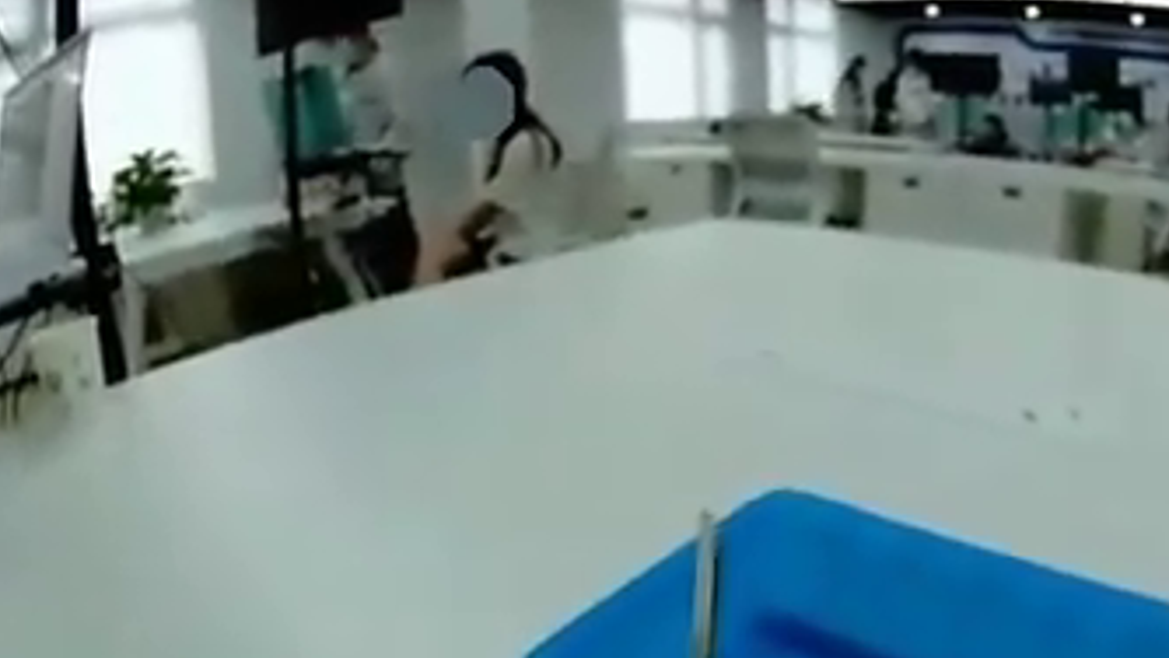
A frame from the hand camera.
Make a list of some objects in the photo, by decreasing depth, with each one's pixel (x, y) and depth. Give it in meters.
- office chair: [775, 159], 2.926 m
- green potted plant: [148, 190], 2.418 m
- office chair: [582, 201], 2.326 m
- white desk: [211, 236], 1.855 m

